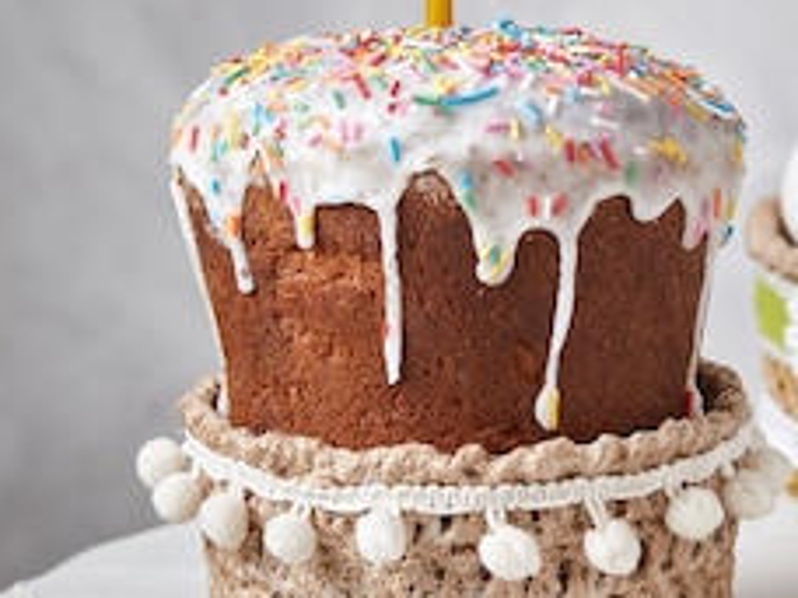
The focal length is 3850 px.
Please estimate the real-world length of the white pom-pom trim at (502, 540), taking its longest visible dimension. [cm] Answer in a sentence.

The longest side of the white pom-pom trim at (502, 540) is approximately 13.6 cm.

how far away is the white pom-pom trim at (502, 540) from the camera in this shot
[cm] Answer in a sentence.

From the lens, the white pom-pom trim at (502, 540) is about 83.5 cm away.

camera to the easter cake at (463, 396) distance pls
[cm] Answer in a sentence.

The photo places the easter cake at (463, 396) at a depth of 85.4 cm.

